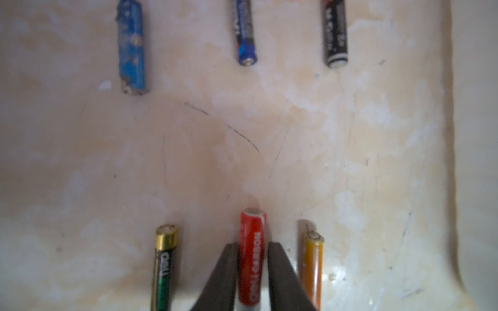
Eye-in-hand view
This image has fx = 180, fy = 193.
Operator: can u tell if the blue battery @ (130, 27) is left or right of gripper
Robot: left
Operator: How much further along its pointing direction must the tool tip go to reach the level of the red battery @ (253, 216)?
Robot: about 0.006m
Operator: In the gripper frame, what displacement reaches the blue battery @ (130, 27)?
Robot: left: 0.058m / up: 0.101m / forward: 0.038m
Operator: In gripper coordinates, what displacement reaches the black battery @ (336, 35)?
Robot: right: 0.046m / up: 0.099m / forward: 0.049m
